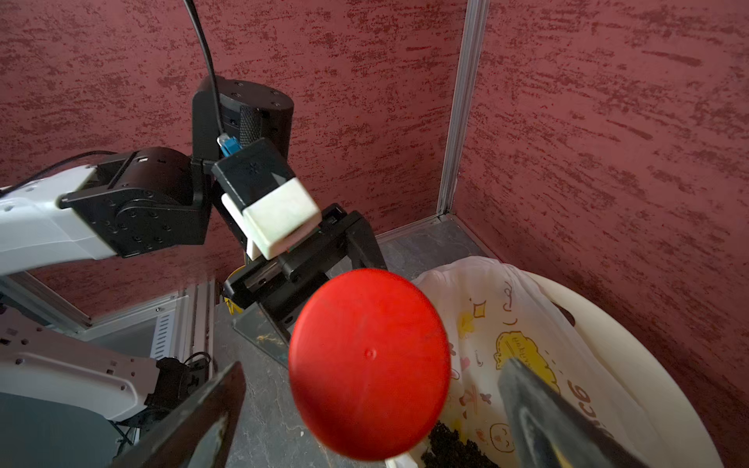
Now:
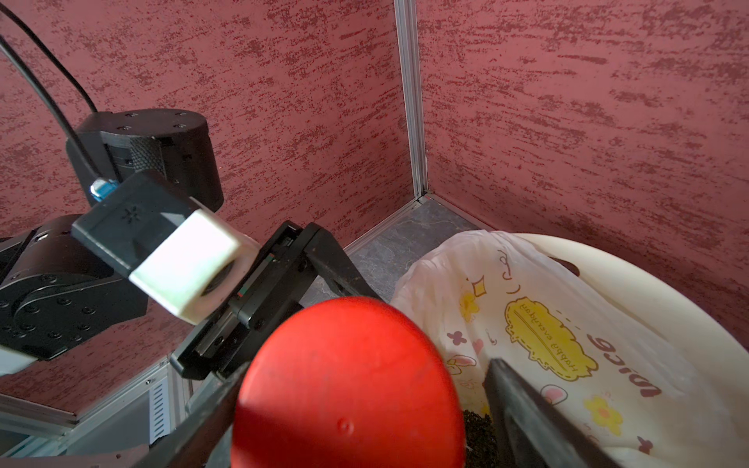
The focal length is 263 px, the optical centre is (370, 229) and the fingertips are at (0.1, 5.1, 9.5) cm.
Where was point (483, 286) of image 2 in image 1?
[483, 310]
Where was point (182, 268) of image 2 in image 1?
[277, 216]
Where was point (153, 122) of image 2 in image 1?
[256, 95]
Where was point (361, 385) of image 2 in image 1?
[385, 331]
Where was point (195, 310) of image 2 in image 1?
[274, 249]
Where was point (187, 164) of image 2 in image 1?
[272, 135]
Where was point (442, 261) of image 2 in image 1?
[451, 277]
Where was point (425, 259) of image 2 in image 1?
[437, 271]
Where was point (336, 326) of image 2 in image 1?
[375, 287]
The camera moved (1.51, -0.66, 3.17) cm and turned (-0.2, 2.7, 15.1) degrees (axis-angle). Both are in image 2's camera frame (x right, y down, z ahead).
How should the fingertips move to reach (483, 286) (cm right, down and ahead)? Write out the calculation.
Match in image 1: (483, 310)
Lens distortion: small
Corrected for the turn = (483, 310) rotated by (0.2, -2.7, -15.1) degrees = (485, 277)
Shift in y = 277 - 286 = -9 px, too small to triangulate
Depth ≈ 30.3 cm
Right of the camera ≈ 13.1 cm
Down from the camera ≈ 6.2 cm
From the fingertips = (right, down, depth) - fingertips = (13.1, 6.2, 30.3) - (0.1, 5.1, 9.5) = (13.0, 1.1, 20.8) cm
Between the fingers? no
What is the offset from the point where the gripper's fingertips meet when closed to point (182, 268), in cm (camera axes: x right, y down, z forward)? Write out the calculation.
Match in image 1: (277, 216)
Lens distortion: small
Corrected for the turn = (277, 216) rotated by (0.2, -2.7, -15.1) degrees = (263, 242)
Shift in x = 263 - 182 = 81 px
Pixels from centre = 263 - 370 = -107 px
Depth = (focal length · move right - pixels from centre · move ahead) / shift = (263 · 1.51 - (-107) · 3.17) / 81 = (397.13 - (-339.19)) / 81 = 736.32 / 81 = 9.1 cm
Right of the camera = (x - centre x) · depth / focal length = (182 - 370) · 9.1 / 263 = -6.5 cm
Down from the camera = (y - centre y) · depth / focal length = (268 - 229) · 9.1 / 263 = 1.3 cm
From the fingertips = (right, down, depth) - fingertips = (-6.5, 1.3, 9.1) - (0.1, 5.1, 9.5) = (-6.6, -3.8, -0.4) cm
Between the fingers? no
